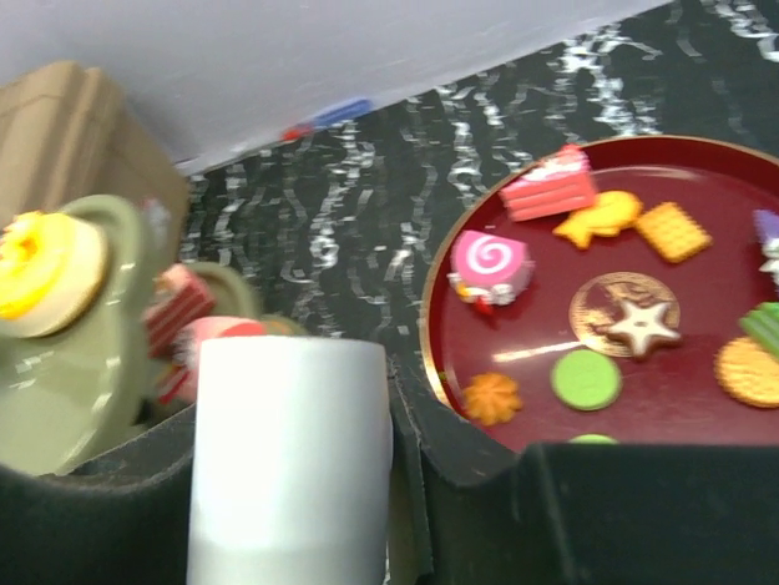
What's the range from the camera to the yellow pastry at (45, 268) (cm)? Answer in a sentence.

The distance between the lens and the yellow pastry at (45, 268) is 26.6 cm.

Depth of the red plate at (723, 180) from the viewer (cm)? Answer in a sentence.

Measured from the camera, the red plate at (723, 180) is 42.0 cm away.

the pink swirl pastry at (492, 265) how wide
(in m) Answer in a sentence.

To grasp the pink swirl pastry at (492, 265), the gripper must open about 0.063 m.

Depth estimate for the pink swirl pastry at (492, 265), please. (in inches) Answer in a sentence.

The distance between the lens and the pink swirl pastry at (492, 265) is 17.0 in.

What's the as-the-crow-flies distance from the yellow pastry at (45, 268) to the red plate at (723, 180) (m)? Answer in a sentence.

In the real scene, the yellow pastry at (45, 268) and the red plate at (723, 180) are separated by 0.476 m, point to point.

